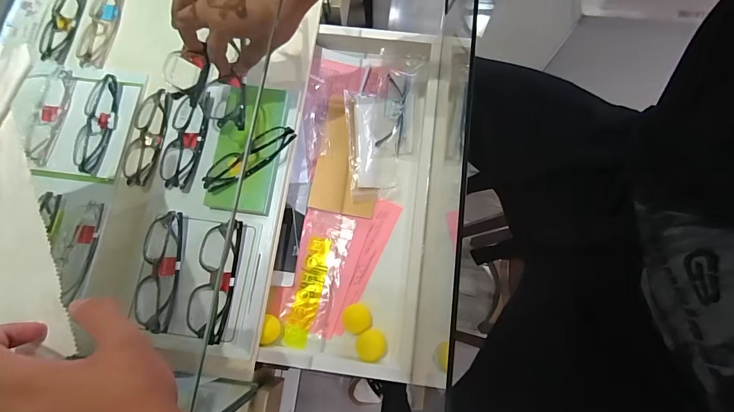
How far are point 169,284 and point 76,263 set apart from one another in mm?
137

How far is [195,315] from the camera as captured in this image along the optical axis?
1.497ft

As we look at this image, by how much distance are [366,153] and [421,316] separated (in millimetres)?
256

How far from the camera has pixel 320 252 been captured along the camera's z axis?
546mm

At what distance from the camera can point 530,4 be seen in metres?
1.323

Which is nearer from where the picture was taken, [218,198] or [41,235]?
[41,235]

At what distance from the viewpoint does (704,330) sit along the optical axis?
0.782 feet

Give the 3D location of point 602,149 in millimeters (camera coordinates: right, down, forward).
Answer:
(318, -76, 489)

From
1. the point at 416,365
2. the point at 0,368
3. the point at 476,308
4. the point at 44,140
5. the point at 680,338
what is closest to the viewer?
the point at 0,368

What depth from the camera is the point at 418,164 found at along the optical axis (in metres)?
0.571

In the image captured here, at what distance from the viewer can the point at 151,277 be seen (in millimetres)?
465

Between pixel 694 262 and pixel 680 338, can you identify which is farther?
pixel 680 338

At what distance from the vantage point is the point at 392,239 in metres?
0.555

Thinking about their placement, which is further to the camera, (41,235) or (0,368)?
(41,235)

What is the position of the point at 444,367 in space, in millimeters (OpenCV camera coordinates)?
(102, 213, 478)

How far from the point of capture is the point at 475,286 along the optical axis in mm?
1125

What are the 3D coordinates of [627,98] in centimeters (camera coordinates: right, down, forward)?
(44.3, -18.3, 61.5)

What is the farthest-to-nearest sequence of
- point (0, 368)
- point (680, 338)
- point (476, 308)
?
point (476, 308) > point (680, 338) > point (0, 368)

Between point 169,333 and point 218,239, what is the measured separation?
130 mm

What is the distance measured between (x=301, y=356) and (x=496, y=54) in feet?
4.480

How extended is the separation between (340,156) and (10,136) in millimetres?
371

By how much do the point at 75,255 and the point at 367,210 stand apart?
40.4cm

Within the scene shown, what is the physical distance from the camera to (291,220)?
21.54 inches
